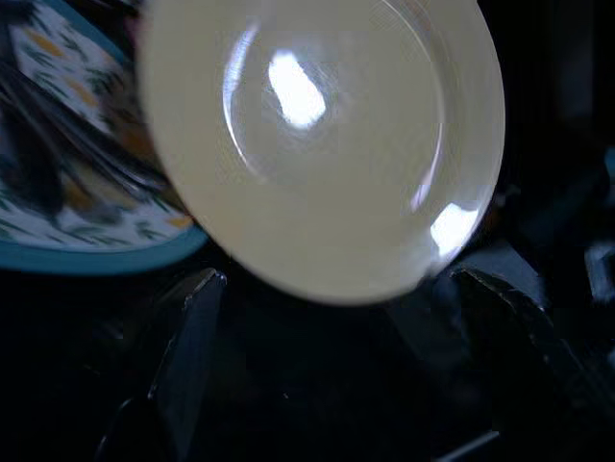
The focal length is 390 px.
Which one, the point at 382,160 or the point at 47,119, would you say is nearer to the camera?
the point at 47,119

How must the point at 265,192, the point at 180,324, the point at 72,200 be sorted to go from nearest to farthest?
the point at 180,324 < the point at 72,200 < the point at 265,192

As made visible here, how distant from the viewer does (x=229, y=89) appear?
7.19 inches

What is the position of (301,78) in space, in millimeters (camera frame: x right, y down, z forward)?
(-6, -76, 199)

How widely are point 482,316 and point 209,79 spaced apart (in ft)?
0.488

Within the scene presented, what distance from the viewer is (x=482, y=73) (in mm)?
236

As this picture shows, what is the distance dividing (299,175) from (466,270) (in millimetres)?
114

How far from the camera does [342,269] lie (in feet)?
0.671

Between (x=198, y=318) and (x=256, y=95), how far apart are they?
132mm

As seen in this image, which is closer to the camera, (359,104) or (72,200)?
(72,200)

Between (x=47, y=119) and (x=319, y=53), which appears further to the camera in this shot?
(x=319, y=53)

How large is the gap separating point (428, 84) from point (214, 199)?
14.6cm

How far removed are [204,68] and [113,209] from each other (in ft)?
0.244

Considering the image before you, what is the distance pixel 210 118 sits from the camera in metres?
0.177

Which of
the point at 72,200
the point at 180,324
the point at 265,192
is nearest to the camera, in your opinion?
the point at 180,324

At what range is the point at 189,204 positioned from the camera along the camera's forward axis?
165 millimetres

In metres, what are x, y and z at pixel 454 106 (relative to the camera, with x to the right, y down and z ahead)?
(0.087, -0.074, 0.240)

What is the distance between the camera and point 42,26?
0.578ft

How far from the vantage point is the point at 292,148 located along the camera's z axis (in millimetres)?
199

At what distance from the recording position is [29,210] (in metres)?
0.119

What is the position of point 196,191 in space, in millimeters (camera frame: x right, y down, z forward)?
(-50, -16, 168)

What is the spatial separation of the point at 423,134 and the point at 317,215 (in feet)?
0.278

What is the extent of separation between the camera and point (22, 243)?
107 mm
